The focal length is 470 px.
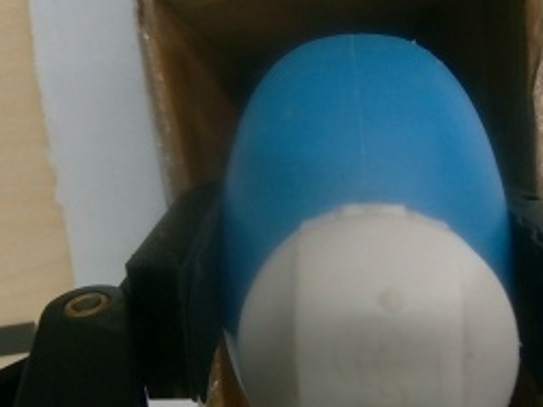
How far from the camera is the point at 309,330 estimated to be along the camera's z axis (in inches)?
2.39

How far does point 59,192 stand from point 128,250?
0.060 metres

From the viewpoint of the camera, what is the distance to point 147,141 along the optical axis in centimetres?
29.9

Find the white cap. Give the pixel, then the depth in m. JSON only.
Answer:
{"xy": [380, 319], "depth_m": 0.059}

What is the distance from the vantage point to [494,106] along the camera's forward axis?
0.132 meters

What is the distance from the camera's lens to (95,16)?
0.972ft

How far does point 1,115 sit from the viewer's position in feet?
1.059

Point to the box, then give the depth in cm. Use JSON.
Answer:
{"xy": [177, 104], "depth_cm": 12.9}

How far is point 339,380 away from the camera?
6.0cm

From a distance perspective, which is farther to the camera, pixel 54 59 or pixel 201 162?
pixel 54 59

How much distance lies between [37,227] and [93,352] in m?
0.297

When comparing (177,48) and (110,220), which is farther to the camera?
(110,220)

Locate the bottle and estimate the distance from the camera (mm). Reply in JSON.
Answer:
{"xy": [360, 158], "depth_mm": 77}

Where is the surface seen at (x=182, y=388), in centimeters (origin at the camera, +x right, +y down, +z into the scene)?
(-1.4, 3.0, 7.7)

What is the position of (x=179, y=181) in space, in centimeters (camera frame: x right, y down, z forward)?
(-2.0, -0.5, 10.7)

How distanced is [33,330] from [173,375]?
30.5cm

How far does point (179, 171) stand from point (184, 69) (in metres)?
0.042

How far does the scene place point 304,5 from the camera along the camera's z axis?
146 mm

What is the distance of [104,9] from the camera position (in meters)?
0.295

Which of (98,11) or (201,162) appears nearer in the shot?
(201,162)
